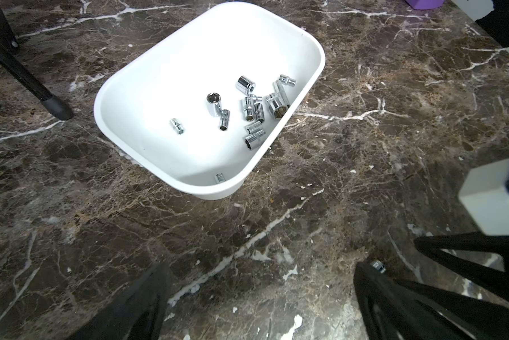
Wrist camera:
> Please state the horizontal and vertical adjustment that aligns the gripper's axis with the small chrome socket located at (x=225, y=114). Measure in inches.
left 2.0 inches and up 1.2 inches
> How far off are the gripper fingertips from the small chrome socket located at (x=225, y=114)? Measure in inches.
7.9 inches
